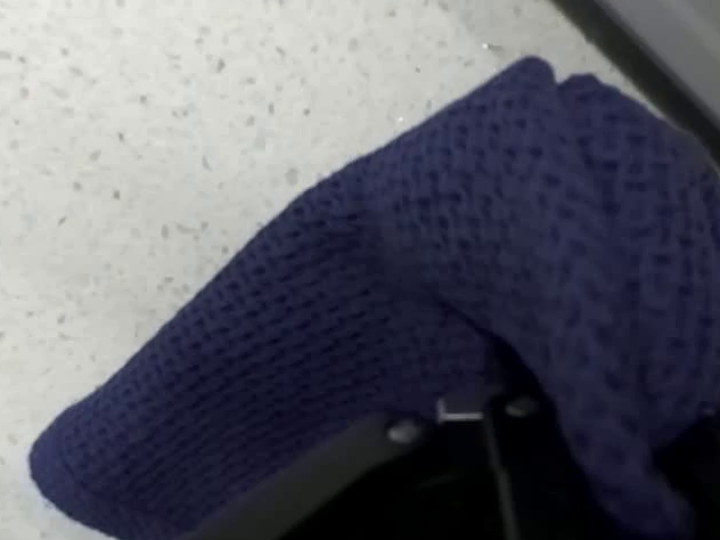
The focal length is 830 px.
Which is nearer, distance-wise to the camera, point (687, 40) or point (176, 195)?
point (687, 40)

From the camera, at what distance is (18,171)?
218 millimetres

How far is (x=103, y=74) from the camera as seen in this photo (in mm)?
206

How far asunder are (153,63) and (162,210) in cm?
3.7

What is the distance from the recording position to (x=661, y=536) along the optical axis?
0.103 meters

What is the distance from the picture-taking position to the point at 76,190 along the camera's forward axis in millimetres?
218

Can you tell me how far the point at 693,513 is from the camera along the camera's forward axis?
103 millimetres

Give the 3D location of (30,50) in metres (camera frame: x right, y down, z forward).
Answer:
(-0.080, -0.053, 0.206)

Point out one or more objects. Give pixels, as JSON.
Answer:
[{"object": "purple cloth", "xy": [384, 269]}]

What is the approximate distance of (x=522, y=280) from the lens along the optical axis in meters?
0.130

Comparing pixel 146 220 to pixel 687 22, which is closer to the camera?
pixel 687 22

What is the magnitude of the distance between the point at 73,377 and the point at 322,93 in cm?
10.9

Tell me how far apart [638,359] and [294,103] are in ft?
0.368

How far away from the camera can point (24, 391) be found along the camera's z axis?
0.794ft

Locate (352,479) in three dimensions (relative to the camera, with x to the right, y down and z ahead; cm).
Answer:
(-0.1, 2.7, 10.7)

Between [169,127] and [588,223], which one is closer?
[588,223]

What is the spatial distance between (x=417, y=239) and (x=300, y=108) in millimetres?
70

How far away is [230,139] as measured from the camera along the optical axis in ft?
0.679
